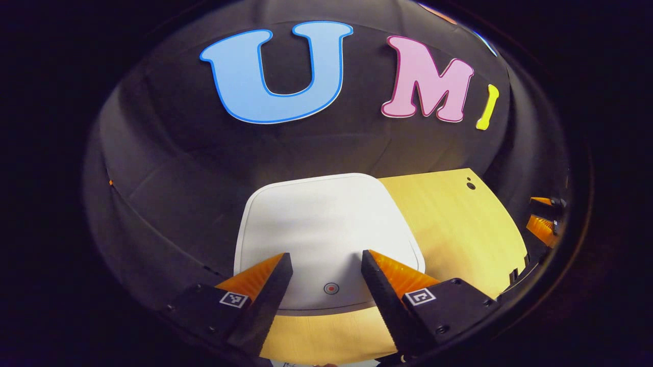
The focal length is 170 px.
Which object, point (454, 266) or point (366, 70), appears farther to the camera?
point (454, 266)

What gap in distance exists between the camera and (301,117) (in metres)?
0.379

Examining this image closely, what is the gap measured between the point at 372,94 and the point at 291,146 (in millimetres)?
287

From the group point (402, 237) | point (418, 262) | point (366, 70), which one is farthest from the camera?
point (366, 70)

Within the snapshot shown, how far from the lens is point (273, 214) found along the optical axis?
224 mm

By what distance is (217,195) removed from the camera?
55.1cm

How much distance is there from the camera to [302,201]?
0.238 metres

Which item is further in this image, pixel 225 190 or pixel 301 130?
pixel 225 190

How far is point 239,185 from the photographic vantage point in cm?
55.6

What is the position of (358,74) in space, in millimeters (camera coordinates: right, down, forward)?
(76, -313, 299)

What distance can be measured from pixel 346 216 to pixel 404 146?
456 mm

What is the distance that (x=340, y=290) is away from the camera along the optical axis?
0.464 feet

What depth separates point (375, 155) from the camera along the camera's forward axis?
1.806 feet

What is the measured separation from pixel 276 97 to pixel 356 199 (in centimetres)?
31.8

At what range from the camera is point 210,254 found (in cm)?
60.1

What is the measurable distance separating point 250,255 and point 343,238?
12.1cm

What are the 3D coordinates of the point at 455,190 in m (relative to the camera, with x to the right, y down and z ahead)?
(0.606, 0.015, 0.598)

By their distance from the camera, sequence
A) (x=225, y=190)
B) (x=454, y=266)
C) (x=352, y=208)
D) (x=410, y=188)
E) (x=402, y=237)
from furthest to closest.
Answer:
1. (x=410, y=188)
2. (x=225, y=190)
3. (x=454, y=266)
4. (x=352, y=208)
5. (x=402, y=237)

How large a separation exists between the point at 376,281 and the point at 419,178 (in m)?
0.704

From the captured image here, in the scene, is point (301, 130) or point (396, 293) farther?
point (301, 130)

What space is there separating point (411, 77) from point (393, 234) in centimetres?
44.5

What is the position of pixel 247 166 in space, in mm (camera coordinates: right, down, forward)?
(-264, -80, 494)

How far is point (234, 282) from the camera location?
8.4cm
